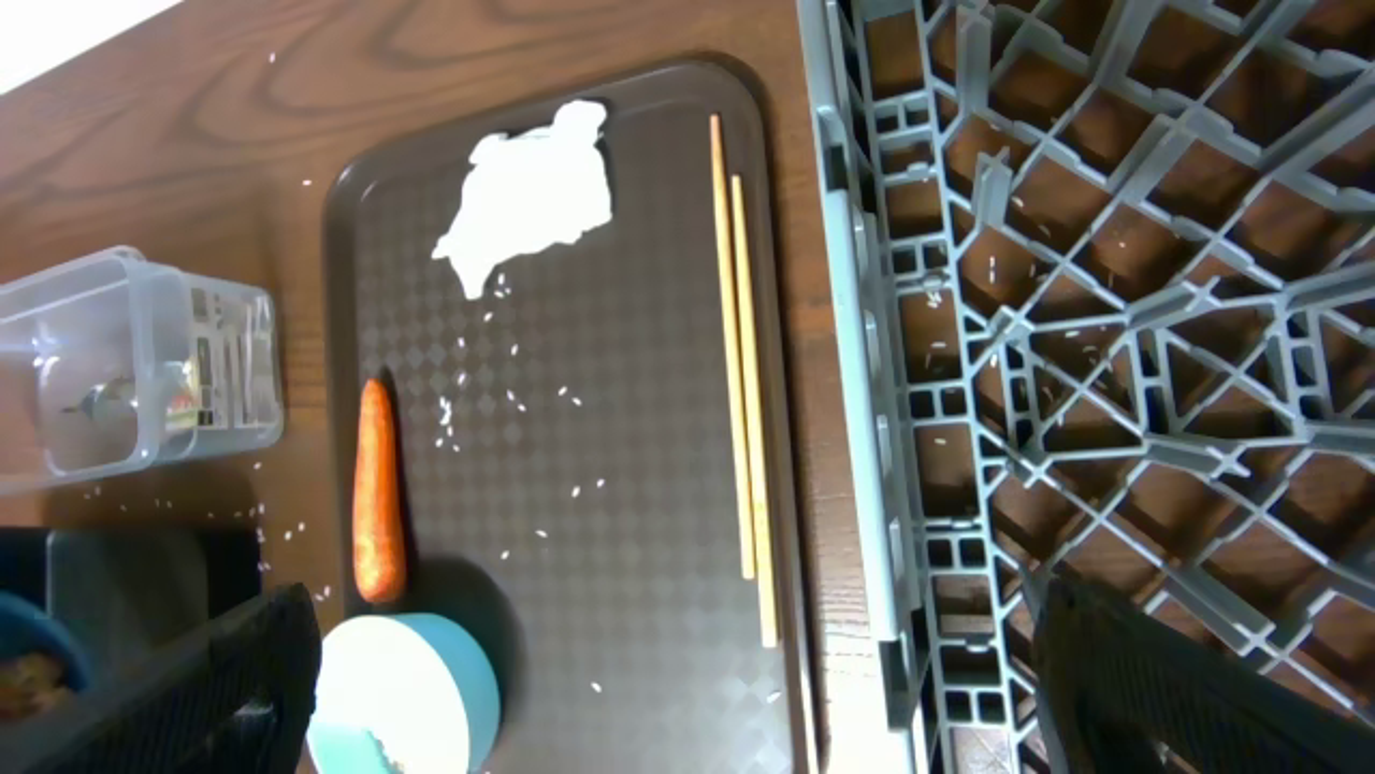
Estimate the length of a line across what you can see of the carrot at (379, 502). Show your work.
True span ≈ 13.4 cm
Opposite edges: (379, 381), (379, 600)
Apparent span = 600 - 381 = 219 px
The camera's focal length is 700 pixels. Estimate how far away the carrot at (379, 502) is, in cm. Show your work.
Depth = focal length × true span / apparent span = 700 × 13.4 / 219 = 42.8 cm
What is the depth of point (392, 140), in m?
0.456
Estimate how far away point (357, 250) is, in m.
0.461
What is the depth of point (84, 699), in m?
0.063
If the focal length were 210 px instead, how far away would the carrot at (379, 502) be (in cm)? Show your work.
Depth = focal length × true span / apparent span = 210 × 13.4 / 219 = 12.8 cm
